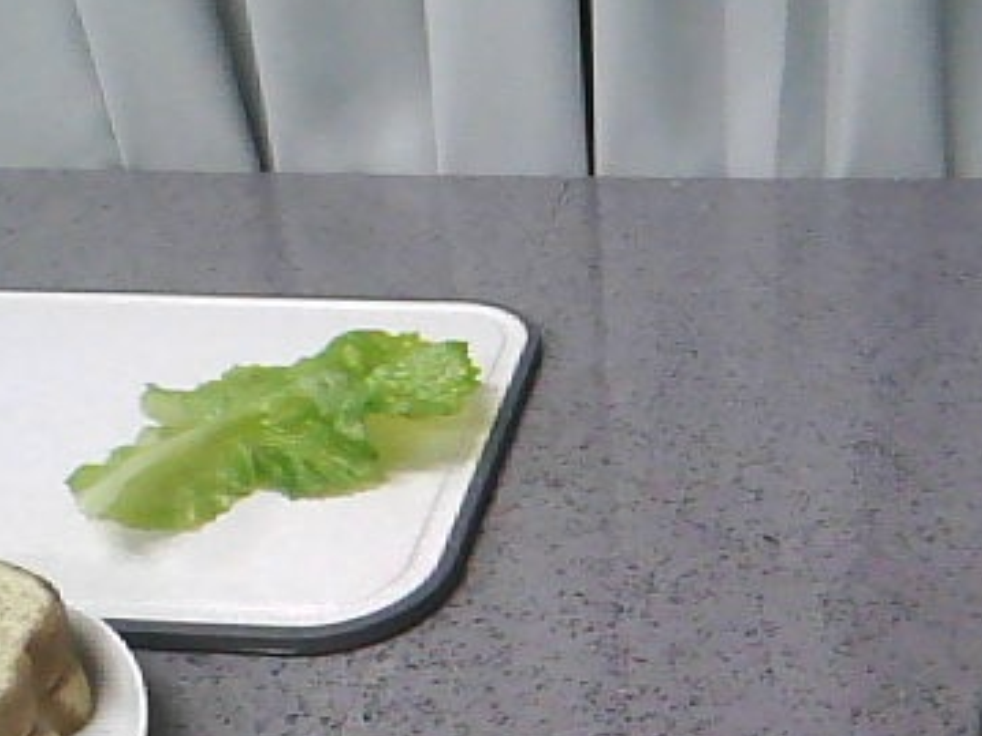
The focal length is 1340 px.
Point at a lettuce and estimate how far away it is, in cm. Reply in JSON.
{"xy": [263, 428], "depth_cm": 49.8}
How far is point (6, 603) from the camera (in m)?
0.38
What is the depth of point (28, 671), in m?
0.36
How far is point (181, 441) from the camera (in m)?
0.48
